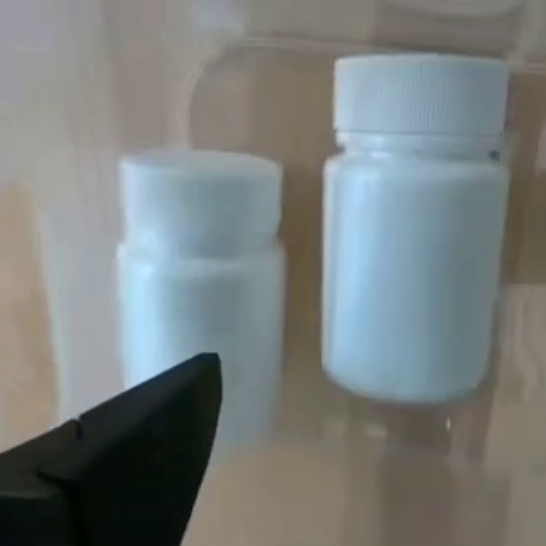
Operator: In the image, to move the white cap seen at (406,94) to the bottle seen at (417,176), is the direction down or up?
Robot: down
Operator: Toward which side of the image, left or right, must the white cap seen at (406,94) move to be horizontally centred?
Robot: left
